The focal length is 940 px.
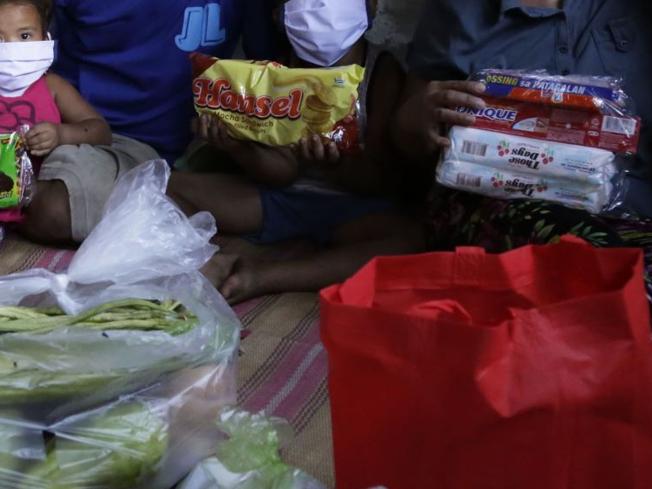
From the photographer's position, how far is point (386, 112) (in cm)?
214

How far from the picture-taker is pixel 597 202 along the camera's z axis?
1.66 meters

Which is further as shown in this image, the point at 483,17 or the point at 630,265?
the point at 483,17

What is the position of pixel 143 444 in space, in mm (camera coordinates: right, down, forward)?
(-239, 261, 1228)

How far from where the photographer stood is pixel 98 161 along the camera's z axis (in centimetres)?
225

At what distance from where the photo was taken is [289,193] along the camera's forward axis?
2.25 m

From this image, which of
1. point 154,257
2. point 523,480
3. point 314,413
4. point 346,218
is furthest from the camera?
point 346,218

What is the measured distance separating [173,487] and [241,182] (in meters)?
1.02

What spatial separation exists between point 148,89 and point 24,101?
0.33m

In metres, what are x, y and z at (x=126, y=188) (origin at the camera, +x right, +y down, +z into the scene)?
(-0.34, -0.10, 1.58)

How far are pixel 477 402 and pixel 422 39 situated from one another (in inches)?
47.2

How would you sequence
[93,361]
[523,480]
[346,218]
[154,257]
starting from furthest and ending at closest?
[346,218]
[154,257]
[93,361]
[523,480]

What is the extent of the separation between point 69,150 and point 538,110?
1.13 m

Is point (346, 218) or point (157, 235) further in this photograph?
point (346, 218)

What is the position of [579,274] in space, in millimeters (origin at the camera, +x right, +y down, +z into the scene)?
(282, 32, 1128)

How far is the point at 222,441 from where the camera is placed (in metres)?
1.36

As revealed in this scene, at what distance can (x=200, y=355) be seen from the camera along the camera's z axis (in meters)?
1.28

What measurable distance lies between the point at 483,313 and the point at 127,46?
5.09 ft

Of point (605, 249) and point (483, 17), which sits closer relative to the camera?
point (605, 249)

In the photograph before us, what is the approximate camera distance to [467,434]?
960 mm

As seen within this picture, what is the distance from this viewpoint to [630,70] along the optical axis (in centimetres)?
183

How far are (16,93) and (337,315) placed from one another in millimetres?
1597

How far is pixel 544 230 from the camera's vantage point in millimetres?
1606
